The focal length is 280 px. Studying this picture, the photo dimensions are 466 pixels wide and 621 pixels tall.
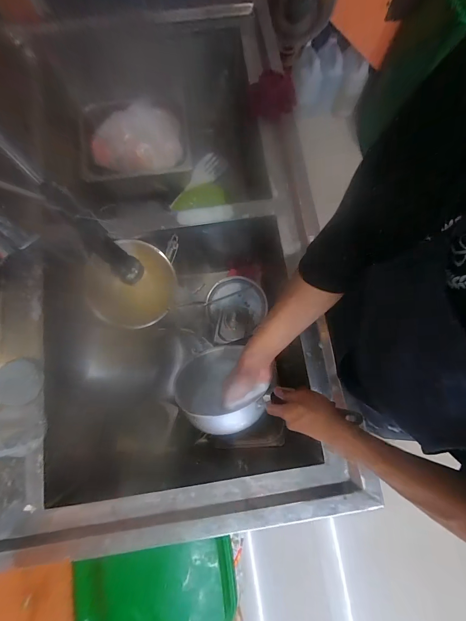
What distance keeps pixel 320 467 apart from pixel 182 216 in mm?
573

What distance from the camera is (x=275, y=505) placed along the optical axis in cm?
48.0

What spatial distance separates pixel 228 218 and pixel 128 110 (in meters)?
0.480

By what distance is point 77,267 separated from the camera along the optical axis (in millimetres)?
548

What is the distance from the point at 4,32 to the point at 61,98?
0.144 meters

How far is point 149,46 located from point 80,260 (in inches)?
24.82

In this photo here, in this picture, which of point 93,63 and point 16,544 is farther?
point 93,63

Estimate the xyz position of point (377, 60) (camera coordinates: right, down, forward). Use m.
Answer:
(0.708, -1.222, 1.355)

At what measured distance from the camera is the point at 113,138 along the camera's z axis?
802 millimetres

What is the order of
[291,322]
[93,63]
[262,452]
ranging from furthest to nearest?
1. [93,63]
2. [262,452]
3. [291,322]

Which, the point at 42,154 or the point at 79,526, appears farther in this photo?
the point at 42,154

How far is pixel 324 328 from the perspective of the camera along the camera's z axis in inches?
21.62

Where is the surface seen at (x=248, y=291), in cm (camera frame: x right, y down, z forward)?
(4.6, -5.7, 84.4)

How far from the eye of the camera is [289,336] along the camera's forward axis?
0.442m

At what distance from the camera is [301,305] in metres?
0.424

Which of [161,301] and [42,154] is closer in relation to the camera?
[161,301]

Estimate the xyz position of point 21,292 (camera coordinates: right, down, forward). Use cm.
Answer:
(-43.9, -3.8, 57.6)

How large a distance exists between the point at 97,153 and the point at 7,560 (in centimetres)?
94.9

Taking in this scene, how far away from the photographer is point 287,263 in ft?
1.933

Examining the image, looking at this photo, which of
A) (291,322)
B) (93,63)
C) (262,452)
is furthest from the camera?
(93,63)

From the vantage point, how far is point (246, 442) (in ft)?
2.199

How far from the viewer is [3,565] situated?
45.8 centimetres

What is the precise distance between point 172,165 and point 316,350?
0.681 meters
